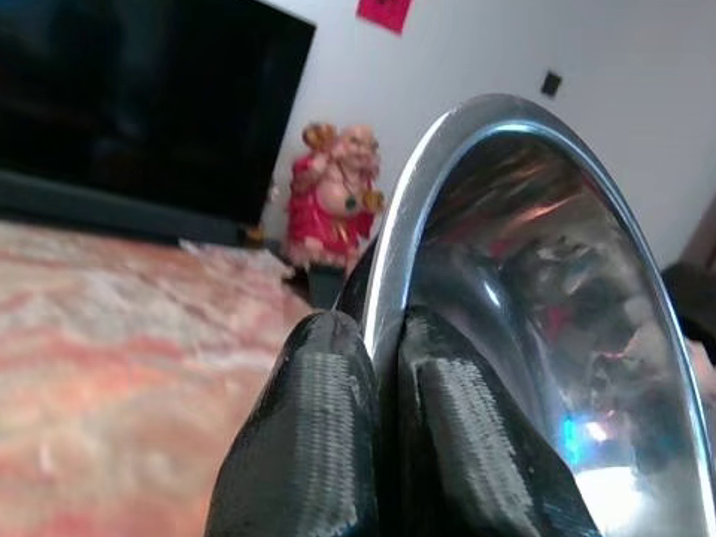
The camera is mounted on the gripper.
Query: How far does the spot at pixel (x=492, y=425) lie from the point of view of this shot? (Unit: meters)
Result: It's 0.064 meters away.
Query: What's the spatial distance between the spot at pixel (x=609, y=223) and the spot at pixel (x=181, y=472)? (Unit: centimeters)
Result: Around 33.9 centimeters.
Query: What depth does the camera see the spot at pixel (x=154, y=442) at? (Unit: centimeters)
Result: The depth is 43.5 centimeters.
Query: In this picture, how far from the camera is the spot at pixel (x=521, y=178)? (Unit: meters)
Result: 0.164 meters.
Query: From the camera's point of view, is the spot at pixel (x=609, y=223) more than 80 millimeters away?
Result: yes
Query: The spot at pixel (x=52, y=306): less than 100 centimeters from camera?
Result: yes
